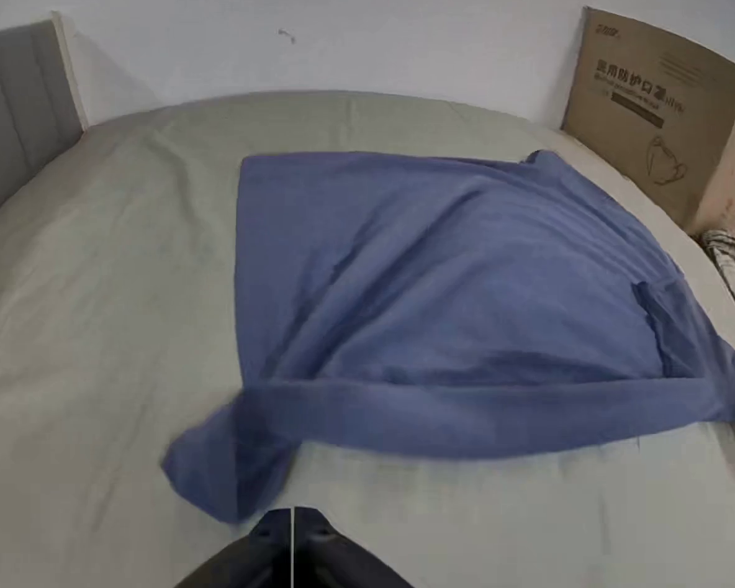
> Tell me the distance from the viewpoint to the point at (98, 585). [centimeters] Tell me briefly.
In this image, the depth of the point at (98, 585) is roughly 8.8 centimeters.
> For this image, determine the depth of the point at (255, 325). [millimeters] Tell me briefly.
The point at (255, 325) is at a depth of 224 millimeters.
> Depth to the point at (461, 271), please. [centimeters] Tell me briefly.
Measured from the camera, the point at (461, 271) is 29.7 centimeters away.
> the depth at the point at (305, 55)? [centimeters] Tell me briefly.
From the lens, the point at (305, 55) is about 82.0 centimeters away.
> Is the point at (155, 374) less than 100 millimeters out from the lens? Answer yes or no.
No
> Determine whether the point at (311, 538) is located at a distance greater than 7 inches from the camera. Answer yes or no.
No
